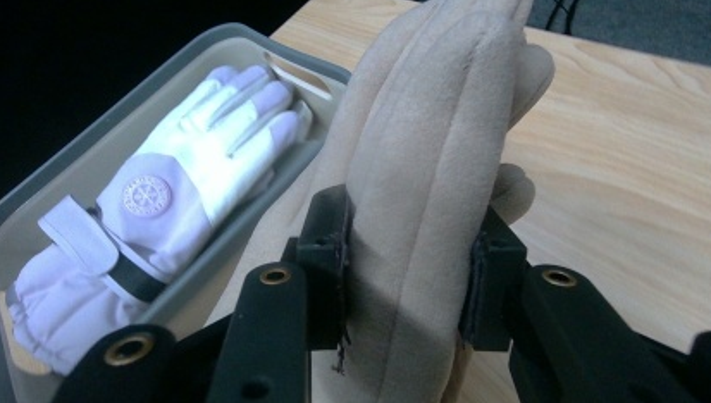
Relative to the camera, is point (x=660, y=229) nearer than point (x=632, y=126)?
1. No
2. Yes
2. Yes
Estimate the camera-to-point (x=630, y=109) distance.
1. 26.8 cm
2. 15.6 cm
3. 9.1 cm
1. 26.8 cm
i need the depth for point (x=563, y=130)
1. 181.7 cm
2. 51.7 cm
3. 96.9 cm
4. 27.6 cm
4. 27.6 cm
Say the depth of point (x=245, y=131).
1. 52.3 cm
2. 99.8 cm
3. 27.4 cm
3. 27.4 cm
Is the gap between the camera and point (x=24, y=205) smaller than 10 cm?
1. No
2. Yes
1. No
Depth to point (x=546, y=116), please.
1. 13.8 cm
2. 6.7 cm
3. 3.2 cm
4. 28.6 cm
4. 28.6 cm
